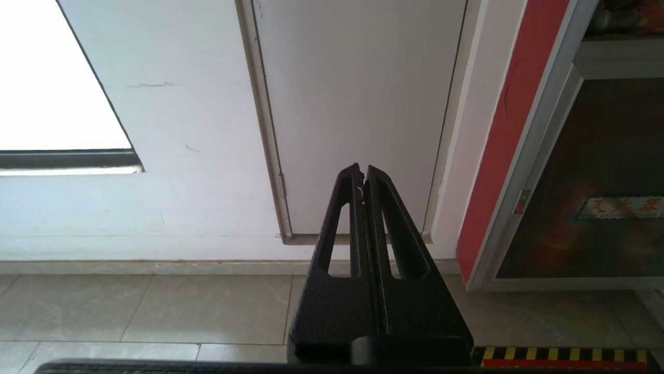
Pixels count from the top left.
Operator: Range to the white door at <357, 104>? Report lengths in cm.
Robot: 94.6 centimetres
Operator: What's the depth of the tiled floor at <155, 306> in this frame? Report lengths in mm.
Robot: 1289 millimetres
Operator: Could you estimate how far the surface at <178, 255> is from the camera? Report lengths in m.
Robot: 1.356 metres
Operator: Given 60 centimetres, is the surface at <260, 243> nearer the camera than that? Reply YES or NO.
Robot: NO
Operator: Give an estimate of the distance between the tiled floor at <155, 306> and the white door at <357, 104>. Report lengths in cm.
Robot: 107.6 centimetres
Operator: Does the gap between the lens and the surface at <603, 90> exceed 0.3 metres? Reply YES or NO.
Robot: YES
